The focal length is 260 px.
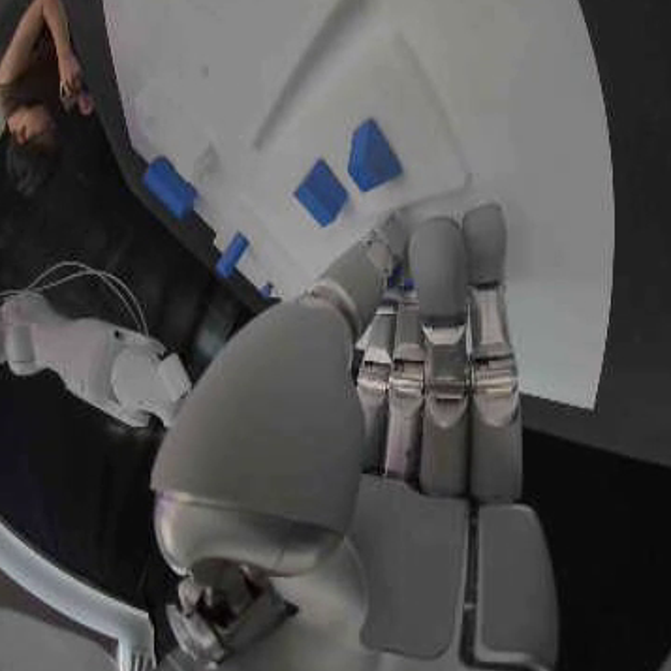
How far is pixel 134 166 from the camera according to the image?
0.360 meters

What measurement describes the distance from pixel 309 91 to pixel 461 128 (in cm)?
6.3

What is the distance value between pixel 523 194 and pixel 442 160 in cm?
3.3

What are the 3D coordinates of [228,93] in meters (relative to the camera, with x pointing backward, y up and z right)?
(-0.103, 0.102, -0.057)

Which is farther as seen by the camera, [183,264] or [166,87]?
[183,264]

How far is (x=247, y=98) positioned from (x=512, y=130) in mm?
117

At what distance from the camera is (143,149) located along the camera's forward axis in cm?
22.4

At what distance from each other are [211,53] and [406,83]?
0.321 ft

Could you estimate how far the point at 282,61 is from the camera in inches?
2.86

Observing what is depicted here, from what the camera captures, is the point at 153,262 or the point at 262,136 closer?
the point at 262,136

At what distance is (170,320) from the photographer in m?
0.758

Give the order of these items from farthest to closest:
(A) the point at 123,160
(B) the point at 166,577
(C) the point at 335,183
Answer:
(B) the point at 166,577 > (A) the point at 123,160 > (C) the point at 335,183

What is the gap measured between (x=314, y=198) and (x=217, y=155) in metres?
0.115

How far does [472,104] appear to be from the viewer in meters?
0.061

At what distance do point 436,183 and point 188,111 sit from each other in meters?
0.164

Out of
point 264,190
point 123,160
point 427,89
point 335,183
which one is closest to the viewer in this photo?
point 427,89

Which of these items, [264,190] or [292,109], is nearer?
[292,109]

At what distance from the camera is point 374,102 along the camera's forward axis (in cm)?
7.3

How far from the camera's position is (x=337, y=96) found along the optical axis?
0.078 metres

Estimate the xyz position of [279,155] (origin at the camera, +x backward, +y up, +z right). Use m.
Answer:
(-0.128, 0.082, -0.032)

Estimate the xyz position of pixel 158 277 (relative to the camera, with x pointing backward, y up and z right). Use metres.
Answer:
(-0.700, 0.148, -0.576)

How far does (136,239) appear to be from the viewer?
627 millimetres

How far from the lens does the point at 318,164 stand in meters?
0.106
